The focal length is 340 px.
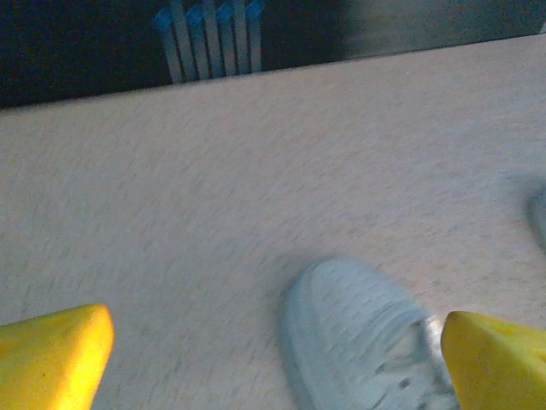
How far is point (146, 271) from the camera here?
289 mm

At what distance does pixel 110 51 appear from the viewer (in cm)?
40.4

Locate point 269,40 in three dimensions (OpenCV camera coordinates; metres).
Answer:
(-0.005, -0.220, 0.446)

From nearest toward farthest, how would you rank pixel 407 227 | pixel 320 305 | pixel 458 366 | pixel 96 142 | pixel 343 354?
1. pixel 458 366
2. pixel 343 354
3. pixel 320 305
4. pixel 407 227
5. pixel 96 142

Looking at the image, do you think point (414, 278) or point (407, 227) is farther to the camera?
point (407, 227)

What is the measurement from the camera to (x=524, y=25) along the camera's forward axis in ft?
1.771

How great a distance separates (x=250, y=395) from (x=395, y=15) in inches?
19.74

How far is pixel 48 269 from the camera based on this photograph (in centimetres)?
28.9

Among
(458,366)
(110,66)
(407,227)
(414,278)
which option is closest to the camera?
(458,366)

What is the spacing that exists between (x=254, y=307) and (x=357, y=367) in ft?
0.339

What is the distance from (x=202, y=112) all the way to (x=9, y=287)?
0.270m

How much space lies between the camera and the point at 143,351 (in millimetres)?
249

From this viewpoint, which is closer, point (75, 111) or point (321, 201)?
point (321, 201)

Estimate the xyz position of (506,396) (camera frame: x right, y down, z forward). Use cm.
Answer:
(4.9, 4.0, 6.9)

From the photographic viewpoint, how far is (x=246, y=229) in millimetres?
315

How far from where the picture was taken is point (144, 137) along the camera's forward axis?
0.392m

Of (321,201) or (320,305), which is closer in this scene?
(320,305)

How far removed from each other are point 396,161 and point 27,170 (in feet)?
1.328

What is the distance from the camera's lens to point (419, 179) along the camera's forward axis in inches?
14.03

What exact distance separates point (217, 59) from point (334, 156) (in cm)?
21.3

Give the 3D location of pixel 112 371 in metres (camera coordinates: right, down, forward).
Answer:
(-0.117, 0.121, 0.240)

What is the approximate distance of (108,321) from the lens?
0.093 metres

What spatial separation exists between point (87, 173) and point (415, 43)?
49.4cm
